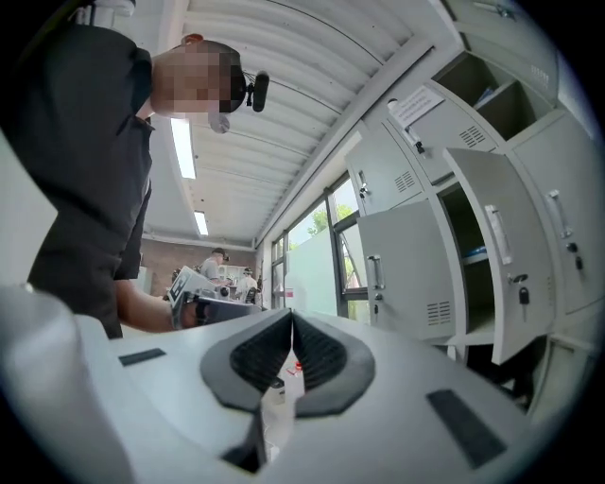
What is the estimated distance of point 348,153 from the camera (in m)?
0.72

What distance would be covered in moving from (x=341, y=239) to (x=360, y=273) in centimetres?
50.4

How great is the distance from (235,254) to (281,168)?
337.7cm

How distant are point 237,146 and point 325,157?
1.18 meters

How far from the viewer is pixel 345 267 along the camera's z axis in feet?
5.52

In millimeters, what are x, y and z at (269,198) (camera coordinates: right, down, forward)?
(-569, -844, 2837)

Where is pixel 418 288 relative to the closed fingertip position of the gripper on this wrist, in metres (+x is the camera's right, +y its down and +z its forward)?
(0.353, 0.087, 0.221)

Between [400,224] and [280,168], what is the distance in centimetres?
210.9

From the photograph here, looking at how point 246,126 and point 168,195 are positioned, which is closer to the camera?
point 246,126

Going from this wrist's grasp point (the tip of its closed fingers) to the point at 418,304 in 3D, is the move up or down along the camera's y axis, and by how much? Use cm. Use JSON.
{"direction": "down", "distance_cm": 13.1}

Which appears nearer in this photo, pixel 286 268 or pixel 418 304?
pixel 418 304

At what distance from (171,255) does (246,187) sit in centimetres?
351.9

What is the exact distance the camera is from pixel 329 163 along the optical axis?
166.3 cm

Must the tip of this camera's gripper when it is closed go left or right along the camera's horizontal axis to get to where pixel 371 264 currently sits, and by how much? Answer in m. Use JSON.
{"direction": "right", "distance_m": 0.244}

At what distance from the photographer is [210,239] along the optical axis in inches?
162.55

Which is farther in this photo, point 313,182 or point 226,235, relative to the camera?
point 226,235

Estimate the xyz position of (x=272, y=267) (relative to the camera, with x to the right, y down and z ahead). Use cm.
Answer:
(-72.8, 81.2, 409.1)

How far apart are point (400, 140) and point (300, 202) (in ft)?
6.91

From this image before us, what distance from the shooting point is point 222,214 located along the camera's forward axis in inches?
124.66

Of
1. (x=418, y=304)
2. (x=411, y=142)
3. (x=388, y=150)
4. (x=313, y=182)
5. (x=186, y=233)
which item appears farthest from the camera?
(x=186, y=233)

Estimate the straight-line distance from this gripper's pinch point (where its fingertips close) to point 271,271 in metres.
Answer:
4.13

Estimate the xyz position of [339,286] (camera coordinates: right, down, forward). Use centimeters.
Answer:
(49.5, 55.0, 160.1)

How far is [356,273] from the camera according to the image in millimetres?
1541

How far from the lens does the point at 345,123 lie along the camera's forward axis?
125.0cm

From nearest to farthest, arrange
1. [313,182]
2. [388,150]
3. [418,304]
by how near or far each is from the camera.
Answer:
[418,304]
[388,150]
[313,182]

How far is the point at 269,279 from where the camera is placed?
399.5cm

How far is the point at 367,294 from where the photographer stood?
4.130 feet
